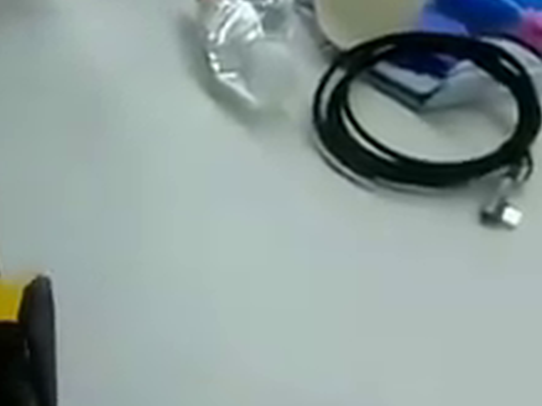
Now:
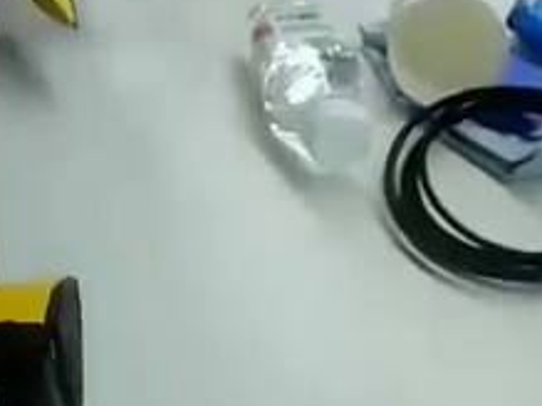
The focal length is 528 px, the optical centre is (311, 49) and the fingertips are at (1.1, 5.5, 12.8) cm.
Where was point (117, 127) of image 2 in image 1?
[75, 77]
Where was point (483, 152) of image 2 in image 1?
[398, 86]
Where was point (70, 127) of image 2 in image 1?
[38, 79]
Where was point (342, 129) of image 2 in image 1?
[276, 71]
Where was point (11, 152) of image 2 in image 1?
out of view
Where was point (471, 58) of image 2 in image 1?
[389, 9]
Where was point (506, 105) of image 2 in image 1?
[419, 48]
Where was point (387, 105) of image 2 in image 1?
[316, 52]
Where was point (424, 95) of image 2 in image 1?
[345, 40]
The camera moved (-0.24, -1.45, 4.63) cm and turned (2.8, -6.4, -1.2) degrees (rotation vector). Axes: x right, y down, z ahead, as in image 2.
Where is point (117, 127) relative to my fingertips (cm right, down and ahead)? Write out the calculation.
Match in image 1: (75, 77)
Lens distortion: too large to triangulate
Depth: about 31.3 cm
Right of the camera: about -12.2 cm
Down from the camera: about 4.9 cm
Offset = (right, down, depth) - fingertips = (-12.2, 4.9, 31.3) - (1.1, 5.5, 12.8) = (-13.3, -0.6, 18.5) cm
Between the fingers? no
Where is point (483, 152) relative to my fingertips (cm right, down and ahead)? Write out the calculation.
Match in image 1: (398, 86)
Lens distortion: too large to triangulate
Depth: about 27.0 cm
Right of the camera: about 9.3 cm
Down from the camera: about 5.6 cm
Offset = (right, down, depth) - fingertips = (9.3, 5.6, 27.0) - (1.1, 5.5, 12.8) = (8.2, 0.1, 14.2) cm
Between the fingers? no
